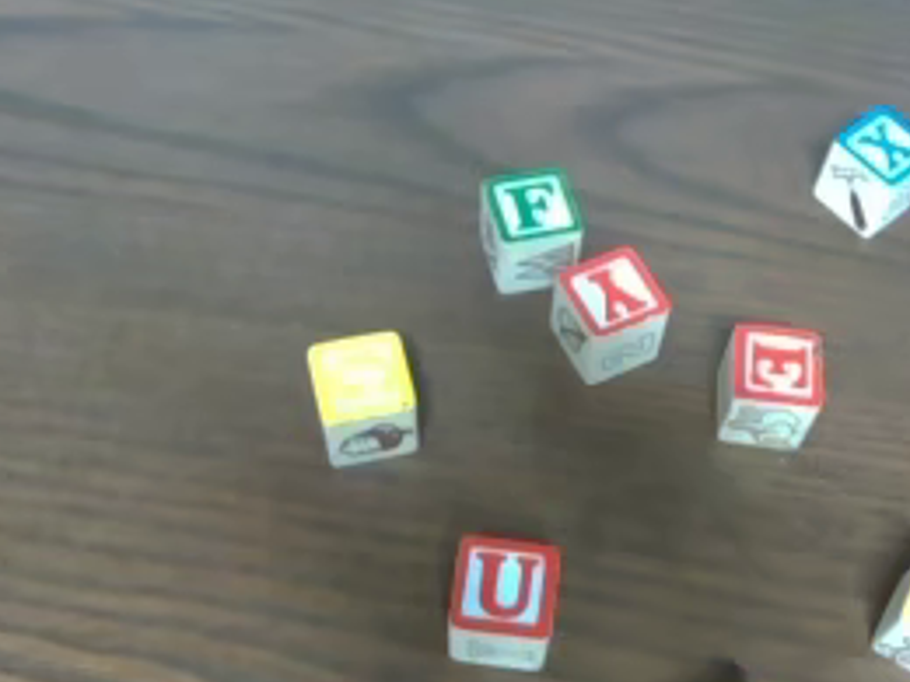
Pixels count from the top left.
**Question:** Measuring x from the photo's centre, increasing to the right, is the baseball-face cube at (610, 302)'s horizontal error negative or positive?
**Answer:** positive

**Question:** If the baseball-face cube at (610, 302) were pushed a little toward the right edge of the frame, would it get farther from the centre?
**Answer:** yes

